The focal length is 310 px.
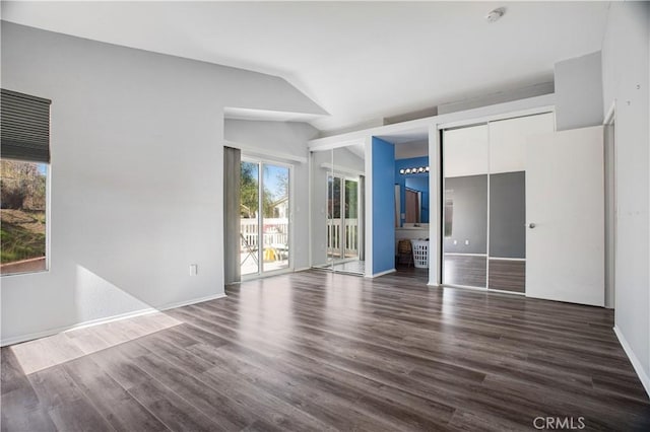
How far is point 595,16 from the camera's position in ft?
9.91

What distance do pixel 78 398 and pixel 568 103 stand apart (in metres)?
5.46

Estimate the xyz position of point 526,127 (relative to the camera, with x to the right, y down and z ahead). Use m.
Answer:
(2.79, -1.23, 4.23)

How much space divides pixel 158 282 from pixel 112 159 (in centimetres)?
147

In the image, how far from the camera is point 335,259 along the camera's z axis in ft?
21.7

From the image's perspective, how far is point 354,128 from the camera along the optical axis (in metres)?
5.96

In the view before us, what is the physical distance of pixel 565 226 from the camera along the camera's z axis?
3721mm

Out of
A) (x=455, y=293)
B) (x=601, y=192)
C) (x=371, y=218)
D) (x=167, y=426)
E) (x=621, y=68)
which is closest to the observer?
(x=167, y=426)

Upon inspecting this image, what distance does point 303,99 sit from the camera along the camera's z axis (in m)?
5.12

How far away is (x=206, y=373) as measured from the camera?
214cm

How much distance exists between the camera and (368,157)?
5.64 m

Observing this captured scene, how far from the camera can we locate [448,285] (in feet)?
15.7

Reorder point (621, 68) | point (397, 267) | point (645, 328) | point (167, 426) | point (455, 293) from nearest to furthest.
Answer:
point (167, 426), point (645, 328), point (621, 68), point (455, 293), point (397, 267)

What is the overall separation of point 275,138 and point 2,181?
372 cm

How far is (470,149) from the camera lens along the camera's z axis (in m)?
4.68

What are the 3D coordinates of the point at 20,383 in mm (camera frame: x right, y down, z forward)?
(-2038, 1126, 2049)

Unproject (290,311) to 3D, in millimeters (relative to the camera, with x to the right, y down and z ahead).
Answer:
(-394, 1110, 3537)

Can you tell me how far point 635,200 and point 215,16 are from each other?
3.87m

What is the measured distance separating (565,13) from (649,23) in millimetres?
1447

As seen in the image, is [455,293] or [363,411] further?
[455,293]

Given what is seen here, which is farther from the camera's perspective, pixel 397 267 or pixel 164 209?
pixel 397 267

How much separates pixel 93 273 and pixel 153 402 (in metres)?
1.94

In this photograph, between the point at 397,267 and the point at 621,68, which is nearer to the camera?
the point at 621,68
